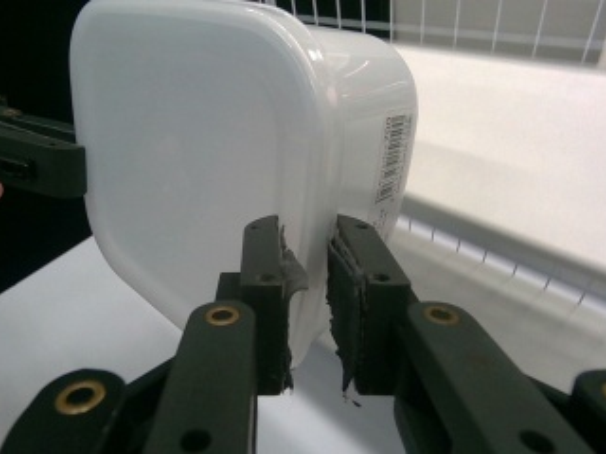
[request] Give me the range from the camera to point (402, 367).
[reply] That's 7.6 cm.
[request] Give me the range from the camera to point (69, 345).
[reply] That's 39.3 cm.
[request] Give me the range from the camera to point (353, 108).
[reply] That's 10.9 cm.
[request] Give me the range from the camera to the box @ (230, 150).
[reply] That's 12.9 cm.
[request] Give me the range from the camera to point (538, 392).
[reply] That's 5.5 cm.
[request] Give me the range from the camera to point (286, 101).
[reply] That's 9.8 cm.
